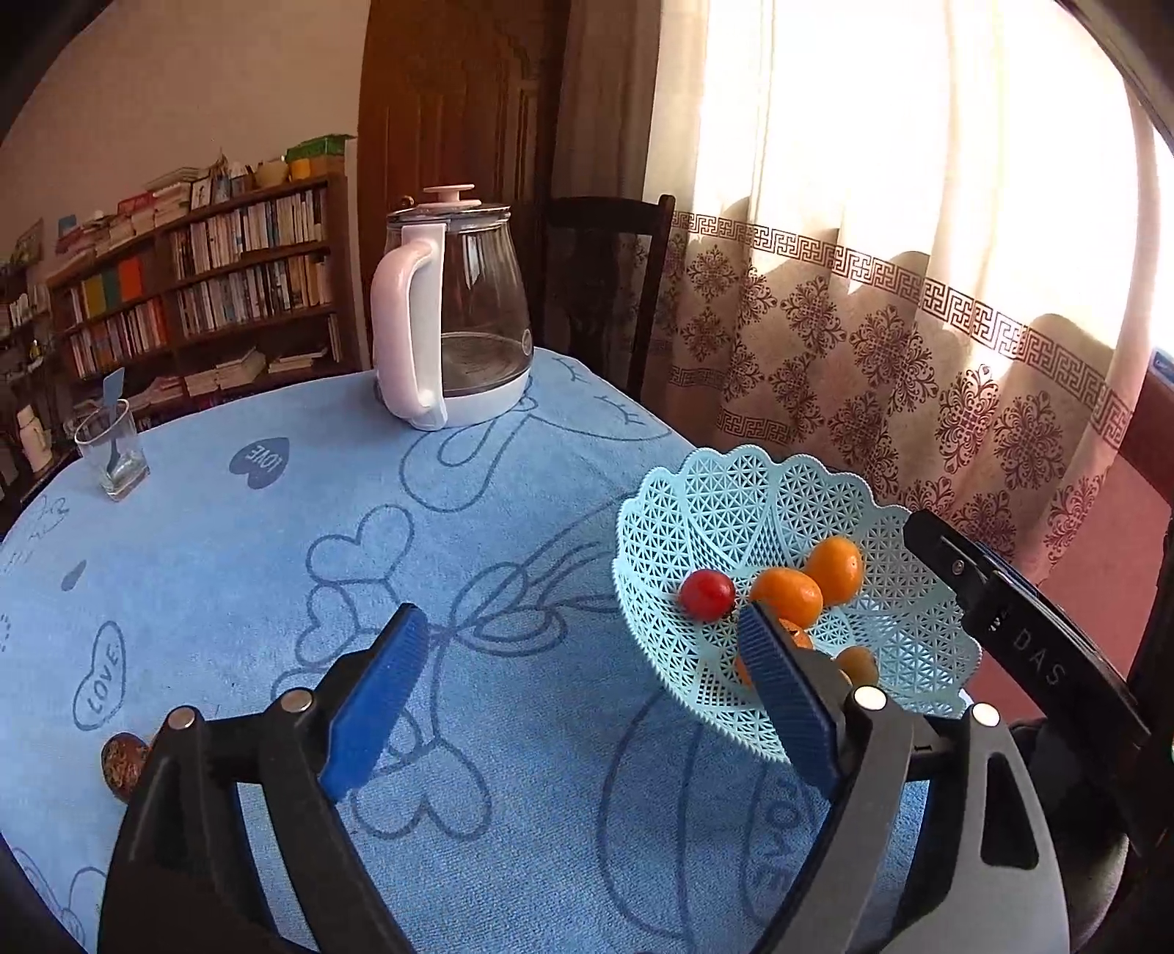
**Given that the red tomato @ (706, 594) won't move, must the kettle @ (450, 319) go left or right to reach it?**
right

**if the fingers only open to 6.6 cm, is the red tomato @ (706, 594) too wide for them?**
no

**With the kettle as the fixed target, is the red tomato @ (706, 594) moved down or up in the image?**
up

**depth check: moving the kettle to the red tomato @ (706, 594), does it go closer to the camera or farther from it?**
closer

